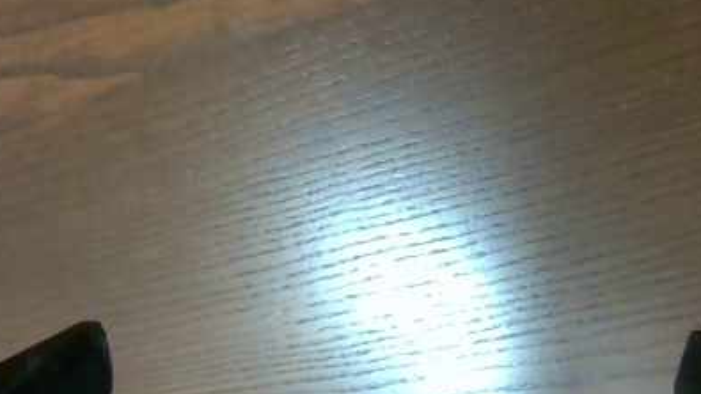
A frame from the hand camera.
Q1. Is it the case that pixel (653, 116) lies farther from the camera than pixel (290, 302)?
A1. no

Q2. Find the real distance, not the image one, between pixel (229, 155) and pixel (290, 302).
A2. 6.3cm

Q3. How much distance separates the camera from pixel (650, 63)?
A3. 17.3cm

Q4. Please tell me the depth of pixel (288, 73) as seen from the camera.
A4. 19.6cm

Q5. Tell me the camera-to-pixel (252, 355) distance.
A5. 24.6cm

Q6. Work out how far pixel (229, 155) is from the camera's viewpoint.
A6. 21.2cm

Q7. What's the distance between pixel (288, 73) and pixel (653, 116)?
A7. 12.2cm

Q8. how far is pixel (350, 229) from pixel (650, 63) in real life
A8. 11.7cm

